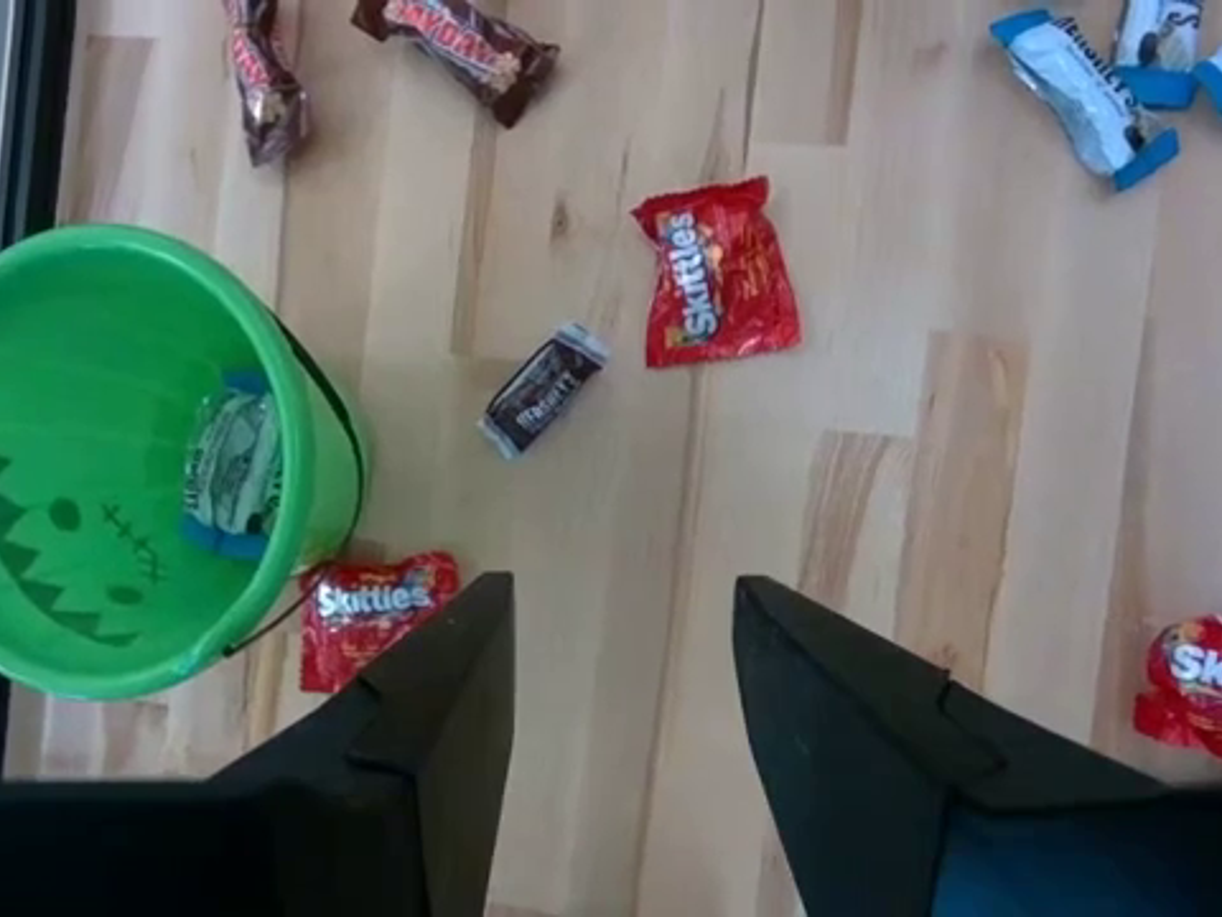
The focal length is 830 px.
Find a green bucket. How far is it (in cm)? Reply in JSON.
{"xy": [90, 332], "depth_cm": 34.2}
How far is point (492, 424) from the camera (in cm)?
38.6
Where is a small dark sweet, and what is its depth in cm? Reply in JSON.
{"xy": [484, 49], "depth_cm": 37.6}
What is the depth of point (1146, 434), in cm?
35.0
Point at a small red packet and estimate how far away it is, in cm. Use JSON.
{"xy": [724, 317], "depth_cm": 37.1}
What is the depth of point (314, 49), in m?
0.414
